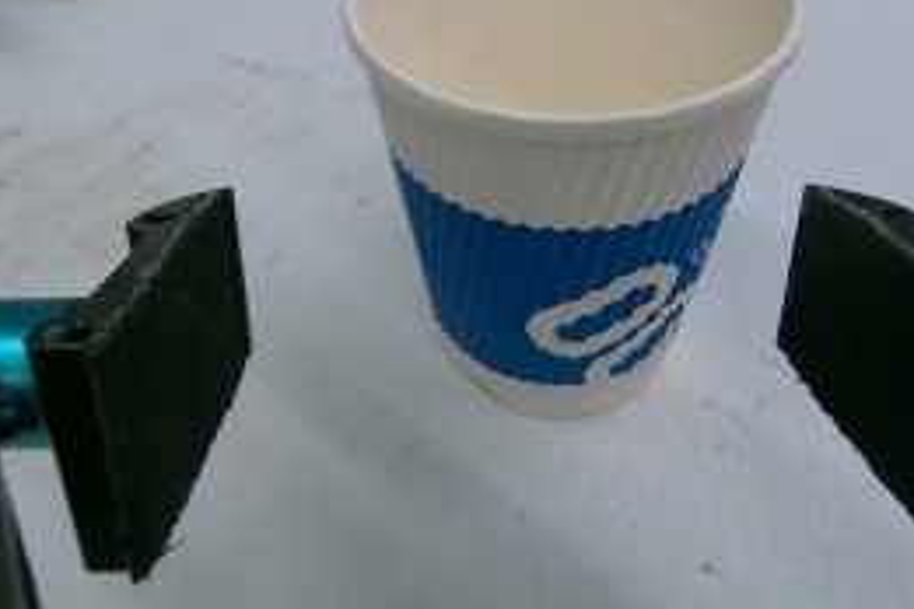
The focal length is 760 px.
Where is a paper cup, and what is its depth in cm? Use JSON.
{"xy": [576, 22], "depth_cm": 16.1}
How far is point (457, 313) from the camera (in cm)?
15.5
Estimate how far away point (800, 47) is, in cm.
27.2
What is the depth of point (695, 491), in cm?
15.9
